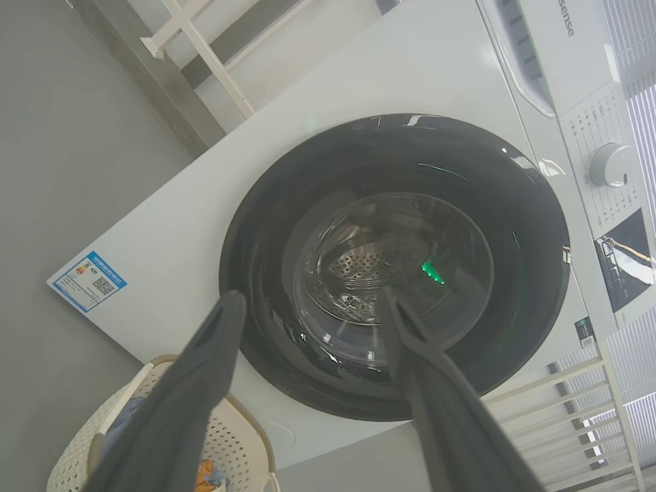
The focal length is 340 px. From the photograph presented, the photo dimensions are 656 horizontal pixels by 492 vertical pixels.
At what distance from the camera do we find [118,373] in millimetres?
546

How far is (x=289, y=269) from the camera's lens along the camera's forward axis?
1.542 feet

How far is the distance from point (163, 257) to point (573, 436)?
2.298m

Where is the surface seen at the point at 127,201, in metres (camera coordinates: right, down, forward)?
(-0.466, -0.102, 0.763)

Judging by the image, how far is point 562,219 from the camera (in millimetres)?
405

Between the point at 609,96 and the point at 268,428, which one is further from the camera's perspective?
the point at 268,428

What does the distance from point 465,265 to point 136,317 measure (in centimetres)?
50.8

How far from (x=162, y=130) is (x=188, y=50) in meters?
0.301

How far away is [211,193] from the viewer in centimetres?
42.7

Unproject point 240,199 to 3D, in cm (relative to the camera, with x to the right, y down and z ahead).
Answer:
(-11.4, -6.0, 43.2)

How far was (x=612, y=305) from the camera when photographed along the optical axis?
51.0 cm

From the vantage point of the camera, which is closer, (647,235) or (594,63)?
(594,63)

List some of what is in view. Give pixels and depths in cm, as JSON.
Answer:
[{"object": "control knob", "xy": [609, 165], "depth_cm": 39.6}]

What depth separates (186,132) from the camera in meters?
1.010

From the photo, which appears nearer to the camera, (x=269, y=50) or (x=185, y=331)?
(x=185, y=331)

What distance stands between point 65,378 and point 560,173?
0.726m

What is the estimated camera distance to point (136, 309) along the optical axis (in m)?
0.517

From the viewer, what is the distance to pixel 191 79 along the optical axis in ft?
3.705
